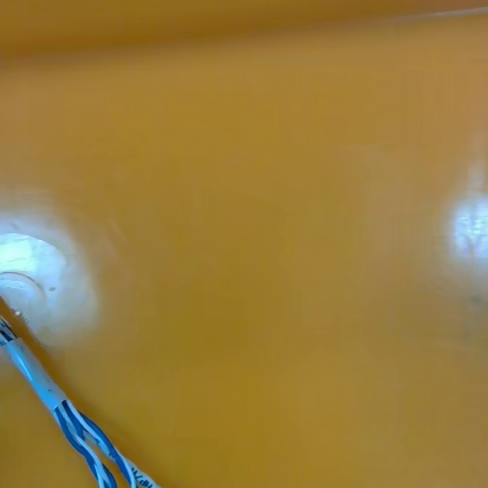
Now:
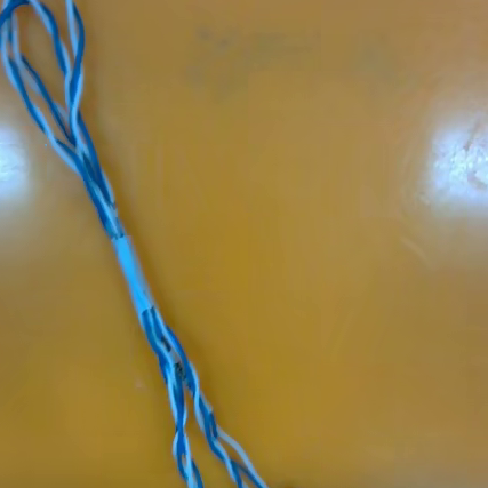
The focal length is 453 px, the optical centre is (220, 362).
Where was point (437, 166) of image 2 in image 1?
out of view
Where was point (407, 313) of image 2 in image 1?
out of view
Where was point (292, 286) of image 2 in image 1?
out of view
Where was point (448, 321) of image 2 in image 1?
out of view
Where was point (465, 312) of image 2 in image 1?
out of view
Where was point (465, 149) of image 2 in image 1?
out of view
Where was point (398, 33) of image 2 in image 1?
out of view
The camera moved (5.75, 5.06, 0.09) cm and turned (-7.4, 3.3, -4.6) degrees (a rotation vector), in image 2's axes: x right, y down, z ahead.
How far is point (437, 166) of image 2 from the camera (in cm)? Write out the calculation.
In image 1: out of view, so can't triangulate
Depth by eye: about 10.9 cm
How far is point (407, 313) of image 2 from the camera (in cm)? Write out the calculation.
In image 1: out of view, so can't triangulate
Depth by eye: about 12.0 cm
